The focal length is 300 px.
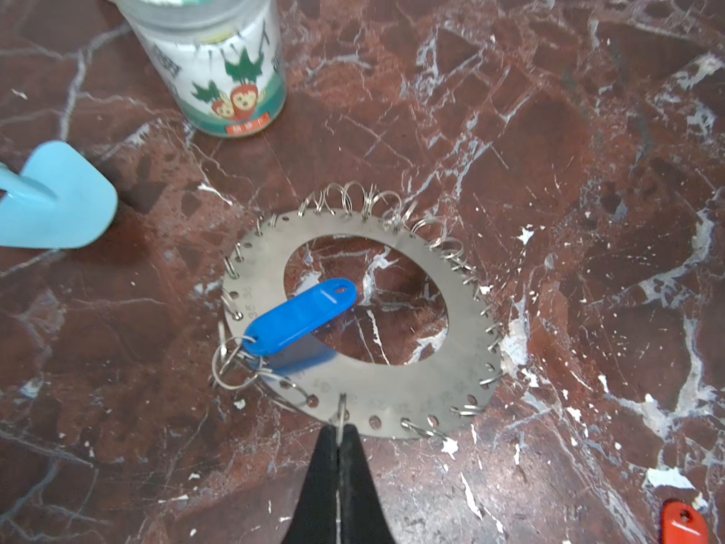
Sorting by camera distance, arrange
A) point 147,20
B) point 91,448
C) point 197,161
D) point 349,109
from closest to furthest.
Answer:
point 147,20, point 91,448, point 197,161, point 349,109

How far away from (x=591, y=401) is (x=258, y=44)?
287 millimetres

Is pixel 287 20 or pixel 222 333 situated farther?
pixel 287 20

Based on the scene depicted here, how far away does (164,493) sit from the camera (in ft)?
0.54

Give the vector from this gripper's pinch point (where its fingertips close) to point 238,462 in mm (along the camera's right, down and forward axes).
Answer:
(-64, 52, 78)

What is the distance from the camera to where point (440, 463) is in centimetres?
18.5

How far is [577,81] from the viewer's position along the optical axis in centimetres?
26.7

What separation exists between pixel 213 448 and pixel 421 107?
26.5 centimetres

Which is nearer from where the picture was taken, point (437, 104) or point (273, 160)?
point (273, 160)

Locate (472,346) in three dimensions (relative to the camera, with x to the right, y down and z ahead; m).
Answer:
(0.061, 0.039, 0.178)

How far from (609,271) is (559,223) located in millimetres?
45

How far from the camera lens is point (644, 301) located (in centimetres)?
22.6

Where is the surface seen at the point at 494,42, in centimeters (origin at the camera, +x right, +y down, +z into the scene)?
(11.1, -18.2, 26.8)

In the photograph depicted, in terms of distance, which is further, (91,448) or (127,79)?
(127,79)

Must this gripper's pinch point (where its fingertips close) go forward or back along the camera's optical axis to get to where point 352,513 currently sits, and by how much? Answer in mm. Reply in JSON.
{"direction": "back", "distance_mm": 31}

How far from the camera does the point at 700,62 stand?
0.29 meters

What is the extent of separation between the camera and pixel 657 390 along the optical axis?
0.21m

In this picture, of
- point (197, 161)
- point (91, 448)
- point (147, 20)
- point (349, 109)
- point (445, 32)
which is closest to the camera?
point (147, 20)

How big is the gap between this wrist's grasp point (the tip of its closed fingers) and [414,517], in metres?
0.12

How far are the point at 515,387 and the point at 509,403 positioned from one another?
1.0 centimetres

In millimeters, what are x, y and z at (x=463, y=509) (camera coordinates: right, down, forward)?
(57, 127, 181)

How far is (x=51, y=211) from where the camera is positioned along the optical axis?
0.18 meters

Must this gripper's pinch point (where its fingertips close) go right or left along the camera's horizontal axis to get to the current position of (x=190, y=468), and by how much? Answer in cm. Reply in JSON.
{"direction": "left", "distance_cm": 9.0}

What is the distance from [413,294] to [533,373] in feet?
0.29

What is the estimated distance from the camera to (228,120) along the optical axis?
20.2 cm

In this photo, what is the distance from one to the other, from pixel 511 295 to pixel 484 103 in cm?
14.5

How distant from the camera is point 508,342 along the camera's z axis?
0.21 metres
